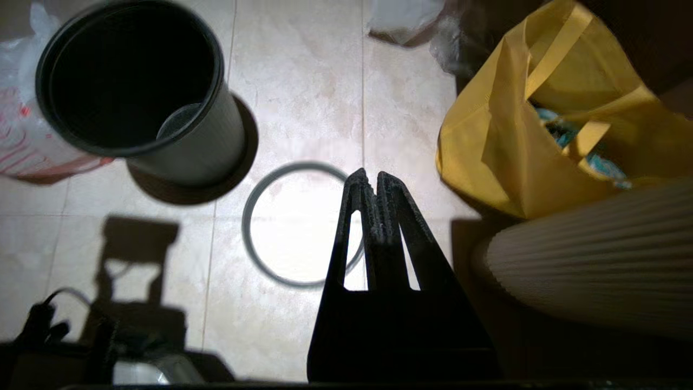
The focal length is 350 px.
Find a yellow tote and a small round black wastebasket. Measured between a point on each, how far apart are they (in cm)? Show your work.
Yellow tote: at (556, 65), depth ≈ 47.2 cm
Small round black wastebasket: at (131, 69), depth ≈ 61.0 cm
Offset across the image ≈ 66.9 cm
Depth offset = 61.0 − 47.2 = 13.8 cm
Total distance = √(offset across the image² + depth offset²) = √(66.9² + 13.8²) = 68.3 cm
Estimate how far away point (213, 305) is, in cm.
66.7
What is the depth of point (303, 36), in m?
0.817
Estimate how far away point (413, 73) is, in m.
0.801
